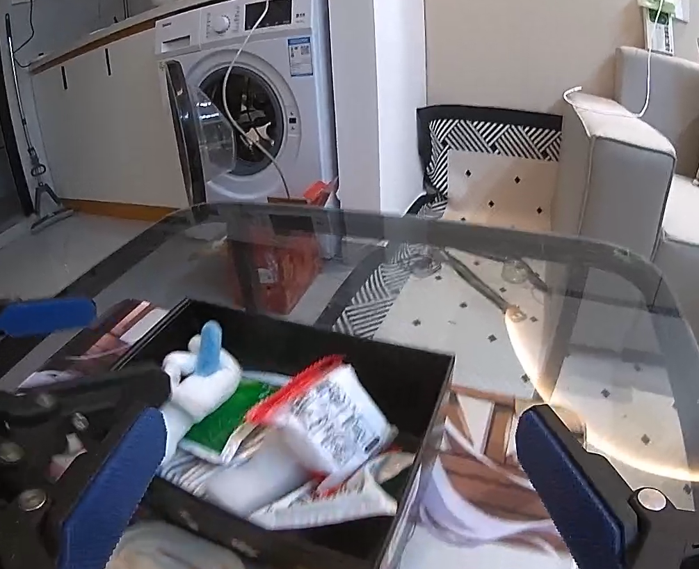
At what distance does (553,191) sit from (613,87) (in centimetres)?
47.3

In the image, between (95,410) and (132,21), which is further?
(132,21)

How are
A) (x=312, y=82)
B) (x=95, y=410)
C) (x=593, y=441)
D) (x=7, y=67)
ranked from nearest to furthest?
1. (x=95, y=410)
2. (x=593, y=441)
3. (x=312, y=82)
4. (x=7, y=67)

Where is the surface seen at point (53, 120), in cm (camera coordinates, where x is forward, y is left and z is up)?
(170.1, 152.4, 85.8)

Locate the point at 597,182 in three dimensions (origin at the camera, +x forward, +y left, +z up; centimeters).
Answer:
(71.2, -48.0, 19.8)

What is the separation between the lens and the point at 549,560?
0.173 m

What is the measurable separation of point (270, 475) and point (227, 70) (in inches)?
47.59

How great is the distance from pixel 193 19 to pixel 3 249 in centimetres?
160.5

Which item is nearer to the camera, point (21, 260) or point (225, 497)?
point (225, 497)

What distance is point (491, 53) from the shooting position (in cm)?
130.7

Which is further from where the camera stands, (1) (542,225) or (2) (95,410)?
(1) (542,225)

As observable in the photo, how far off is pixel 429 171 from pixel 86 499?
5.338 feet

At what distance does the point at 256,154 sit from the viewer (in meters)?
1.247

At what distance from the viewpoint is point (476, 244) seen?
19.90 inches

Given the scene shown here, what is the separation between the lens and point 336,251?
1.720 ft

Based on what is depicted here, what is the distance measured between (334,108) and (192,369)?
1052 mm

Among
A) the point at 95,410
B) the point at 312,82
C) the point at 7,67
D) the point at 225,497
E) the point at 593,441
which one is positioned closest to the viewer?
the point at 95,410

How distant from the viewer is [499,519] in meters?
0.201

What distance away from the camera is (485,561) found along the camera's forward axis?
0.179m

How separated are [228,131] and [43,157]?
1.606 metres

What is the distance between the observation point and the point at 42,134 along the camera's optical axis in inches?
70.41

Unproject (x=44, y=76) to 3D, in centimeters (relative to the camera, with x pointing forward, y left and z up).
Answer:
(158.0, 155.8, 107.3)

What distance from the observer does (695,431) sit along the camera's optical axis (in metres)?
0.225
